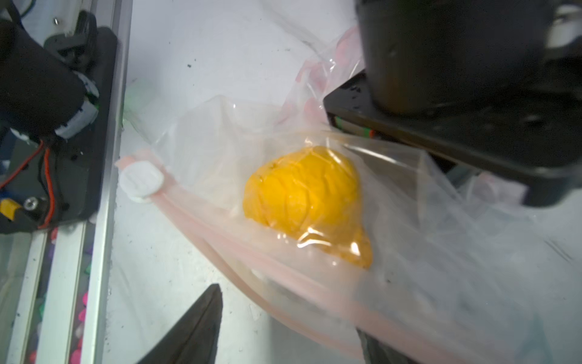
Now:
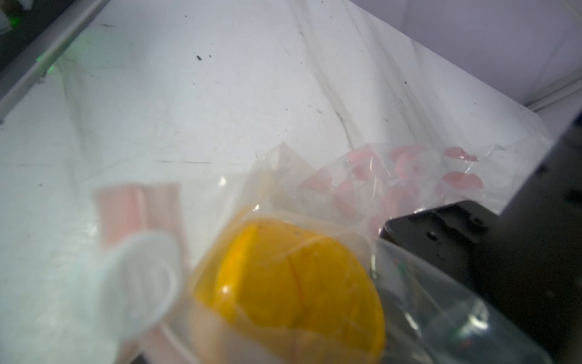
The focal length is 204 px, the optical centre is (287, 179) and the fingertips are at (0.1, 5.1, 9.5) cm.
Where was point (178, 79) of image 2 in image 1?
[184, 86]
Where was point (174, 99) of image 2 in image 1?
[186, 100]
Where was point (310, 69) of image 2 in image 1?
[270, 20]
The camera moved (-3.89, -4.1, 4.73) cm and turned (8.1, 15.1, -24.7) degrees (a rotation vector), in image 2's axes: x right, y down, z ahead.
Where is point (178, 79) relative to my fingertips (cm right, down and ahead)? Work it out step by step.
Same point in image 1: (184, 86)
Lens distortion: small
Corrected for the turn = (184, 86) rotated by (-8.1, -15.1, 24.7) degrees = (168, 59)
Shift in y = 59 - 79 = -20 px
Pixels from centre = 59 - 179 = -120 px
Depth = (focal length * move down - pixels from centre * move ahead) / shift = (204 * (-4.1) - (-120) * 4.73) / (-20) = (-836.4 - (-567.6)) / (-20) = -268.8 / (-20) = 13.4 cm
Right of the camera: about -7.1 cm
Down from the camera: about -6.1 cm
Offset = (right, down, depth) - fingertips = (-7.1, -6.1, 13.4) - (0.1, 5.1, 9.5) = (-7.2, -11.2, 3.9) cm
Would closing now pinch that exact spot? no
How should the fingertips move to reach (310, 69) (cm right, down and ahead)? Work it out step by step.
Same point in image 1: (270, 20)
Lens distortion: small, but non-square pixels can throw off triangulation
Estimated depth: about 20.3 cm
Right of the camera: about 2.3 cm
Down from the camera: about -10.2 cm
Offset = (right, down, depth) - fingertips = (2.3, -10.2, 20.3) - (0.1, 5.1, 9.5) = (2.2, -15.3, 10.8) cm
Would closing now pinch that exact spot? no
